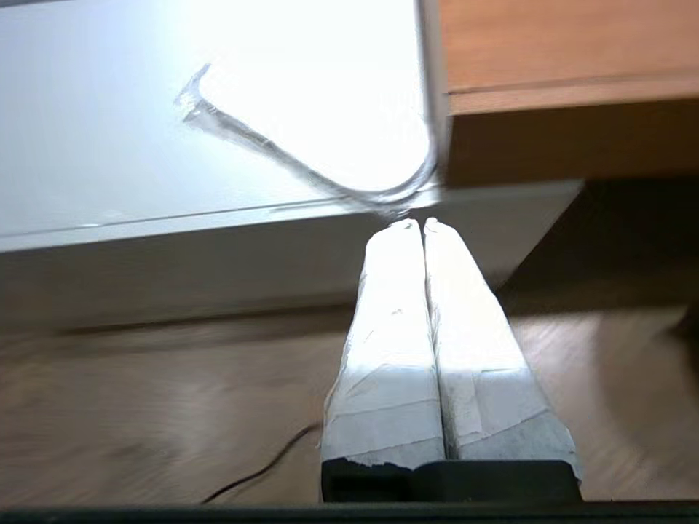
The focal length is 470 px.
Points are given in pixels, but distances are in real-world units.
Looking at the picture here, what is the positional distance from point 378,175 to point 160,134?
0.28 meters

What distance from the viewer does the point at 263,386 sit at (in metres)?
1.09

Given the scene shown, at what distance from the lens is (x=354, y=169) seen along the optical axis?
51.9cm

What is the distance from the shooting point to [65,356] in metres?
1.19

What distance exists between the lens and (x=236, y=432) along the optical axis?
1.07 metres

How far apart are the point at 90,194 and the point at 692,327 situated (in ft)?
3.86

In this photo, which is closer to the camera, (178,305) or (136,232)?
(136,232)

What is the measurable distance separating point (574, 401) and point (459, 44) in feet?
2.86

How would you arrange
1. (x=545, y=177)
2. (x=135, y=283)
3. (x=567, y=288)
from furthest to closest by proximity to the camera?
1. (x=567, y=288)
2. (x=135, y=283)
3. (x=545, y=177)

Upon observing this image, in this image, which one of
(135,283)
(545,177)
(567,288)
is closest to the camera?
(545,177)

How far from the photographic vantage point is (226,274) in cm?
74.3

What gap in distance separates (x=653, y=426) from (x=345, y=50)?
3.192 feet

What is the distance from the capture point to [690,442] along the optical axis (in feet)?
3.06

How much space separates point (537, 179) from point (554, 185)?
27 millimetres

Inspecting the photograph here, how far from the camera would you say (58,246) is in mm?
565

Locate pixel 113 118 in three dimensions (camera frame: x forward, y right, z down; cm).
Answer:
(59.3, -29.0, -17.8)

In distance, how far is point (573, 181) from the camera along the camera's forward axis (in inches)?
19.46

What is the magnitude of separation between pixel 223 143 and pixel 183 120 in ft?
0.21

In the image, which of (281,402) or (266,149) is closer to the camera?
(266,149)

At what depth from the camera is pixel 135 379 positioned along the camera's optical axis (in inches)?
45.04

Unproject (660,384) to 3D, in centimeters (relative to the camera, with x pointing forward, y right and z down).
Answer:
(97.1, 67.9, 26.9)

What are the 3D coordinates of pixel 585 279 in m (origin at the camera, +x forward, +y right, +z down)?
(1.054, 0.550, 0.040)
